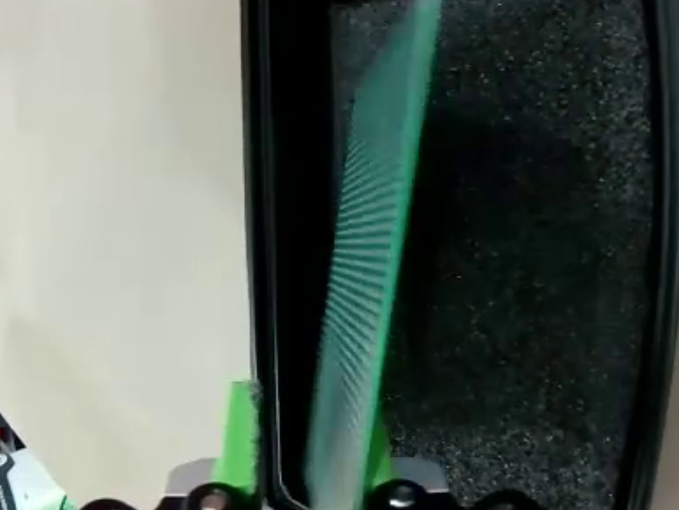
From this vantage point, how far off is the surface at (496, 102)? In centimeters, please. 15.6
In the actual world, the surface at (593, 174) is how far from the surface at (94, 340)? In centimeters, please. 34.5
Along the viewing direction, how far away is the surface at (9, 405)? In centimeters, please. 61.2
